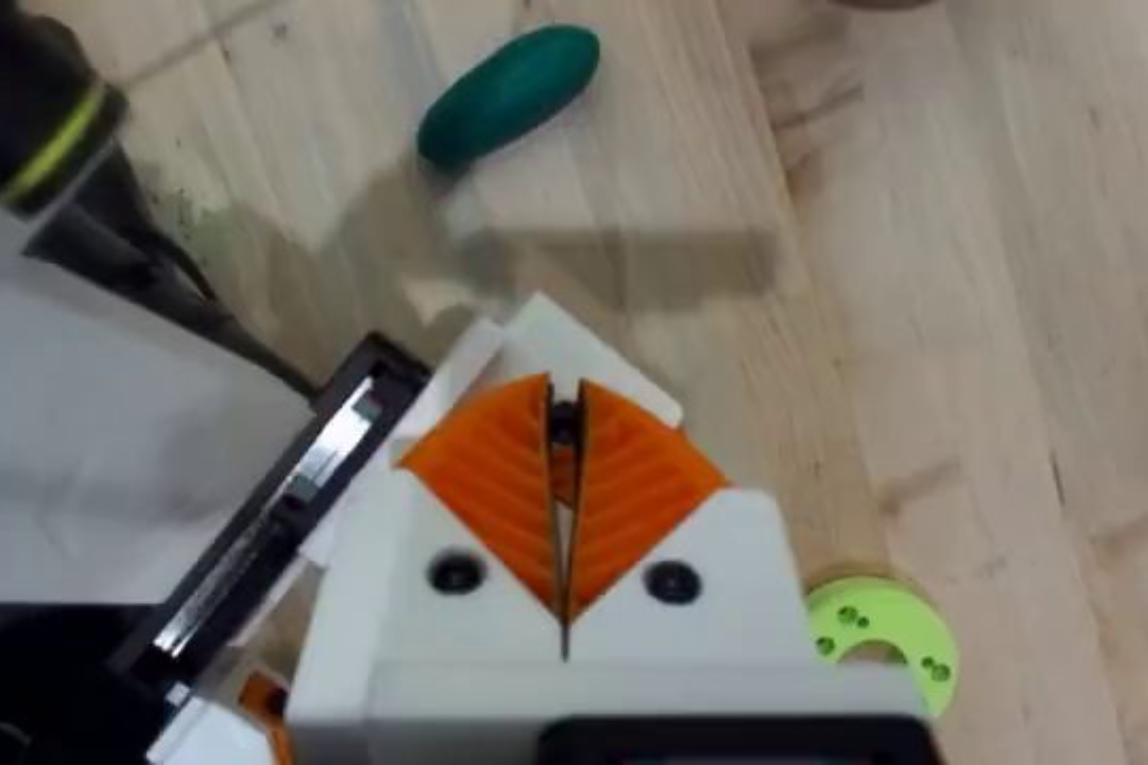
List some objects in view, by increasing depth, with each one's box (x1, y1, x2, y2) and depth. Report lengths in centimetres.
- green cucumber: [417, 26, 600, 172], 30.8 cm
- lime green plastic ring: [808, 576, 959, 716], 37.2 cm

